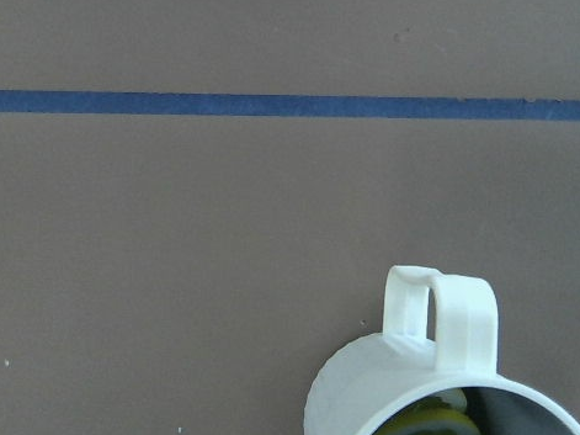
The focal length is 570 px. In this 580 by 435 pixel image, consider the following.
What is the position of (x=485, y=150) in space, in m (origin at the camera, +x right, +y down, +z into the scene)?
(0.090, -0.031, 0.263)

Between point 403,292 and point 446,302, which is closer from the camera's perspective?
point 446,302

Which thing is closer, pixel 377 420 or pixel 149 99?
pixel 377 420

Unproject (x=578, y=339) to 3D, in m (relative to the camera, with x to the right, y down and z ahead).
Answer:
(0.131, 0.055, 0.263)

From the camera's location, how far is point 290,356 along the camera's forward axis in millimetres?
256

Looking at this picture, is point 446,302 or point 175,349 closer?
point 446,302

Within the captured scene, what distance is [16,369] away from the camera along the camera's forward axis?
249 millimetres

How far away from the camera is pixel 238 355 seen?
0.254m

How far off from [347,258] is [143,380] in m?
0.104

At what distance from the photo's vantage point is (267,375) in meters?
0.255

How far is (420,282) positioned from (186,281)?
10.1 centimetres

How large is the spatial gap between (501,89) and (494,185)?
0.148 ft

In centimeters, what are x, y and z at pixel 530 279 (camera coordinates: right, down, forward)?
(10.9, 2.8, 26.2)

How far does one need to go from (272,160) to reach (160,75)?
6.3cm

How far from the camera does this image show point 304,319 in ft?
0.841

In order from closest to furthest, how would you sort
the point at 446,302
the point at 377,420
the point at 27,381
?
the point at 377,420, the point at 446,302, the point at 27,381

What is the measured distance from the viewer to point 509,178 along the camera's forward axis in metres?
0.263

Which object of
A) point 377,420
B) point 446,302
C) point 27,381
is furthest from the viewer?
point 27,381

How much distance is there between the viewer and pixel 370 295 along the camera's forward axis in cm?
25.8

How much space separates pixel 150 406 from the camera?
0.252 m

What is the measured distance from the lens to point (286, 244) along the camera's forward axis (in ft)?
0.843

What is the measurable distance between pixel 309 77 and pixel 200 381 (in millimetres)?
144

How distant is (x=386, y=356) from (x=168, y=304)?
96 millimetres
